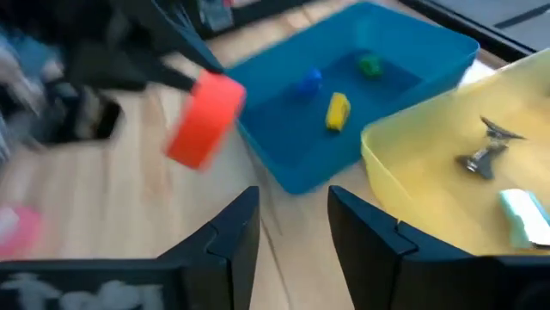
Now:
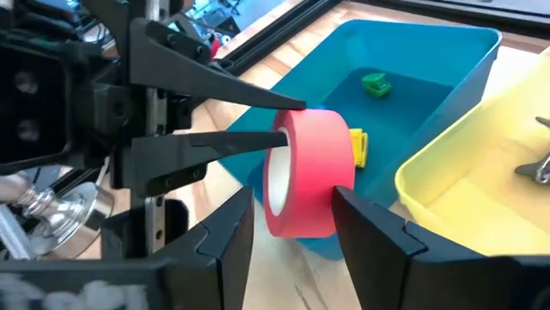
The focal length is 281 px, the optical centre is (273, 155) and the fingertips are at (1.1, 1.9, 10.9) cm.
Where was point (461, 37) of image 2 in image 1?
[447, 40]
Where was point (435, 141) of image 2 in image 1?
[401, 112]
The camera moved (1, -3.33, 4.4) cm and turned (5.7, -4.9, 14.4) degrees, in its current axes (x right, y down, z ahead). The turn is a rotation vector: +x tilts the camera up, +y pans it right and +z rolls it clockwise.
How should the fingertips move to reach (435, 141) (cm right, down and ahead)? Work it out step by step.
Match in image 1: (401, 112)
Lens distortion: small
With the camera's turn undone = (401, 112) rotated by (-5.7, 4.9, -14.4) degrees = (417, 105)
Shift in y = 105 - 141 = -36 px
Pixels from centre = 105 - 155 = -50 px
Depth = (focal length · move down - pixels from centre · move ahead) / shift = (281 · (-3.33) - (-50) · 4.4) / (-36) = (-935.73 - (-220)) / (-36) = -715.73 / (-36) = 19.9 cm
Right of the camera = (x - centre x) · depth / focal length = (435 - 273) · 19.9 / 281 = 11.5 cm
Down from the camera = (y - centre y) · depth / focal length = (141 - 155) · 19.9 / 281 = -1.0 cm
From the fingertips = (right, down, depth) - fingertips = (11.5, -1.0, 19.9) - (1.1, 1.9, 10.9) = (10.4, -2.9, 9.0) cm
Between the fingers? no
